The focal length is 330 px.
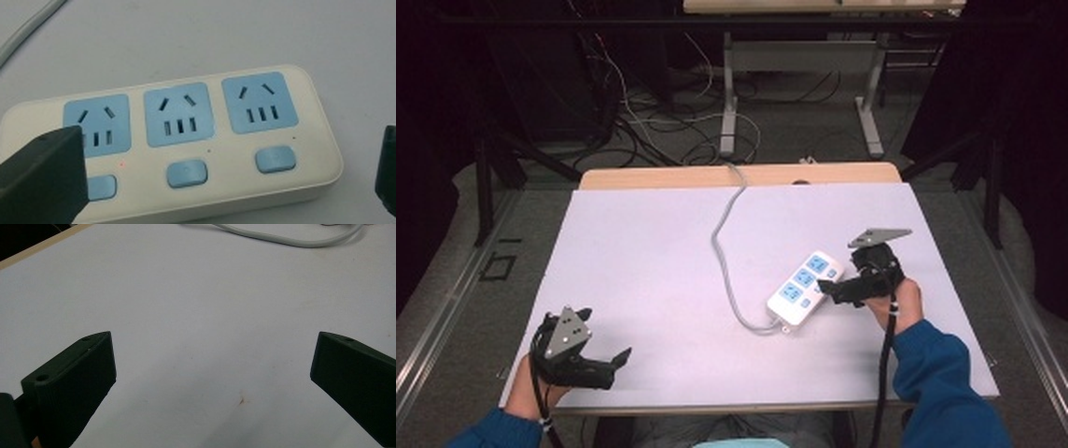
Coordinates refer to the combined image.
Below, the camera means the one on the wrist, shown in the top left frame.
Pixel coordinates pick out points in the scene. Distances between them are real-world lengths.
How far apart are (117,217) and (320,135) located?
10.3 centimetres

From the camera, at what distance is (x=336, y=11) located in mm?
240

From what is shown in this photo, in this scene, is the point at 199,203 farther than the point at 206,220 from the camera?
No

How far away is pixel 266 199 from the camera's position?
15.1 cm

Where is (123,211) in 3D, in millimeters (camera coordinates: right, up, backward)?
(-33, -44, -143)

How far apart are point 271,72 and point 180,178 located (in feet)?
0.255

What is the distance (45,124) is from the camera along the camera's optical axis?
16.6cm

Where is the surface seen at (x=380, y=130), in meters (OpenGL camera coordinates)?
(0.108, -0.011, -0.189)

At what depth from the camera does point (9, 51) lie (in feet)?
0.751

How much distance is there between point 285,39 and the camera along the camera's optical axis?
0.228 metres

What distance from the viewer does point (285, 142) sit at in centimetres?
15.7

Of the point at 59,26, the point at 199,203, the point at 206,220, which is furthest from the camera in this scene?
the point at 59,26

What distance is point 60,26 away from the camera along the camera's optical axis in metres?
0.243

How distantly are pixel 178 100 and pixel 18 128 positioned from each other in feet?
0.271

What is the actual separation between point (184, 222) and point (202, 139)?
0.151 ft

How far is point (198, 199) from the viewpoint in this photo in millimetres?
145

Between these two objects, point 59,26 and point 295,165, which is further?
point 59,26
